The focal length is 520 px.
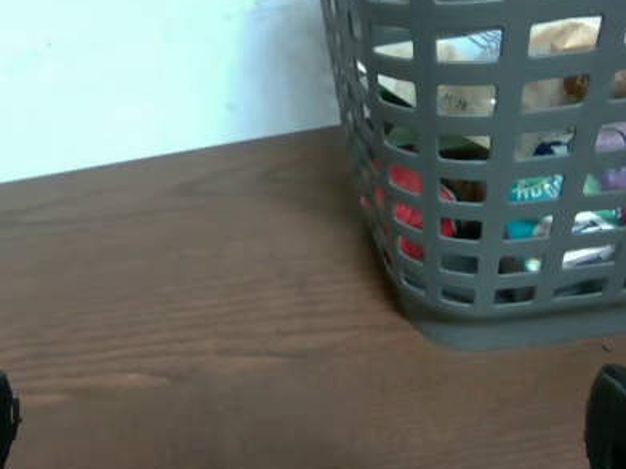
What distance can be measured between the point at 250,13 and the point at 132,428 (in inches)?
16.96

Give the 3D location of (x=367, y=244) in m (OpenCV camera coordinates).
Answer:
(0.042, 0.007, 0.426)

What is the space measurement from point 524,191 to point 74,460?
0.27 m

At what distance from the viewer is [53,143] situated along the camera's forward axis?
0.57m

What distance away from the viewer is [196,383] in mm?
318

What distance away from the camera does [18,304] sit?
391mm

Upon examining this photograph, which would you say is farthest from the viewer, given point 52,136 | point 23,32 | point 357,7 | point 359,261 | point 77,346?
point 52,136

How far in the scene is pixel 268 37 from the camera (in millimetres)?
561

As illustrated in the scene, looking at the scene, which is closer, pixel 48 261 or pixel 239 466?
pixel 239 466

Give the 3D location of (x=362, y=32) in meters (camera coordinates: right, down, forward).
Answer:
(0.021, -0.089, 0.230)

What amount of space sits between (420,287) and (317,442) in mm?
104

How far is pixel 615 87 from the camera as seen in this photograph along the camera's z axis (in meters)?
0.24

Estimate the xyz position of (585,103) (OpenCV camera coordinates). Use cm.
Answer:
(10.9, -5.3, 22.0)

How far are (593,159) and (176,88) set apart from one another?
45.0cm

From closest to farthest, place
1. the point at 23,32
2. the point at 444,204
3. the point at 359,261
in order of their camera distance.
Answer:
the point at 444,204 → the point at 359,261 → the point at 23,32

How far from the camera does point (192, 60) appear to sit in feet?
1.83

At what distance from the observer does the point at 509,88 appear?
21.2 centimetres

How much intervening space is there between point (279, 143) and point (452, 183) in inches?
14.45

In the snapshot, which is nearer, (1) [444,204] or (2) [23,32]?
(1) [444,204]

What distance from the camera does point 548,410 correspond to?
29.0 cm

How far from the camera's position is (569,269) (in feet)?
0.93

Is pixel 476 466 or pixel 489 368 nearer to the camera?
pixel 476 466
